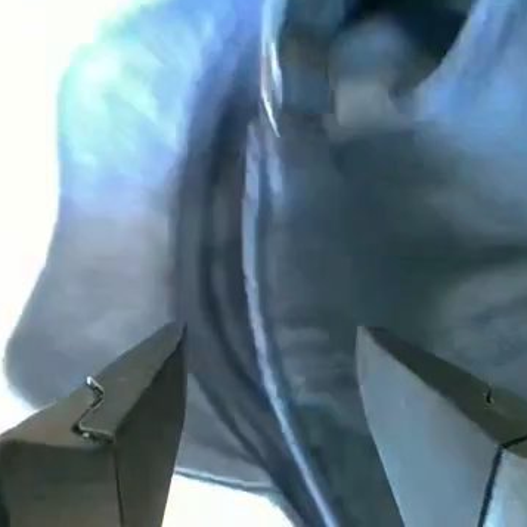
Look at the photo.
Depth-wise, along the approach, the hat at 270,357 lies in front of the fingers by 6 centimeters.
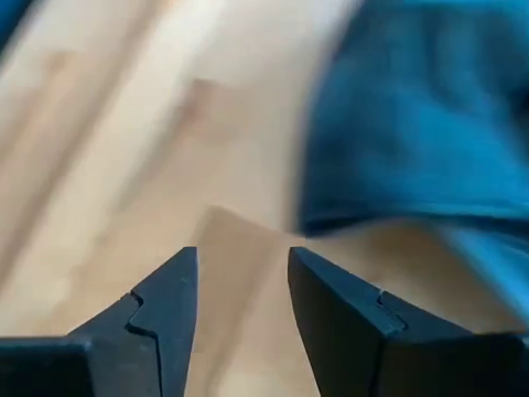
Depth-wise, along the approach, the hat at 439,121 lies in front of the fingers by 6 centimeters.
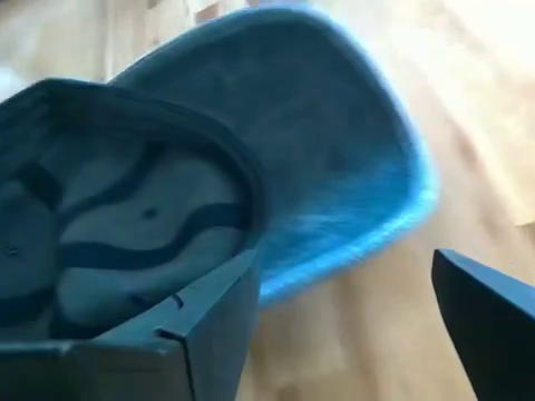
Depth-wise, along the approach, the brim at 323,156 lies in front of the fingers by 8 centimeters.
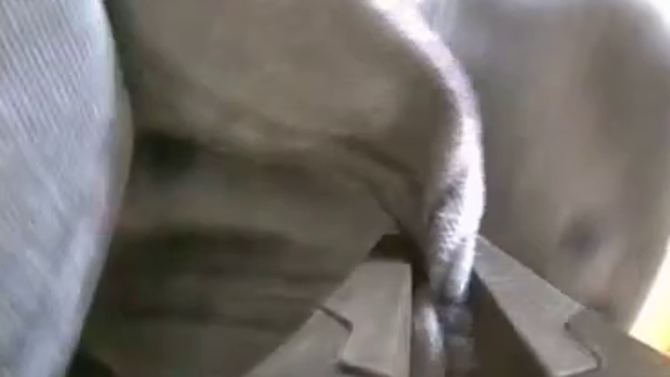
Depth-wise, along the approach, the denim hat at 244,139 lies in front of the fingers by 2 centimeters.
